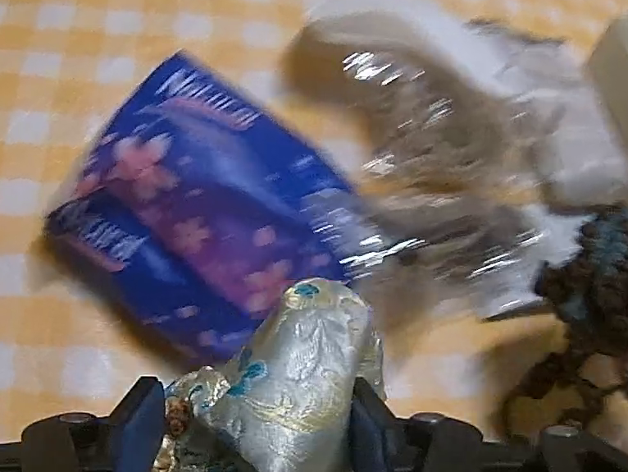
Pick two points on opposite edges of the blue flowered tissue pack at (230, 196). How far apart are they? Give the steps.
Physical span ≈ 9.3 cm
Opposite edges: (136, 318), (284, 127)
Apparent span = √((284 − 136)² + (318 − 127)²) = 242 px
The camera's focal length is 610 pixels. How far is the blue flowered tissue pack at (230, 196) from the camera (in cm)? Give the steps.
Distance from the camera = focal length × physical span / apparent span = 610 × 9.3 / 242 = 23.4 cm
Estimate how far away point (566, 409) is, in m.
0.249
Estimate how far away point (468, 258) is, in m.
0.264
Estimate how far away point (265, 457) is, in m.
0.117
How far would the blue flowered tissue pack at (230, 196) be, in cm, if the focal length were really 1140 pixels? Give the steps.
Distance from the camera = focal length × physical span / apparent span = 1140 × 9.3 / 242 = 43.8 cm
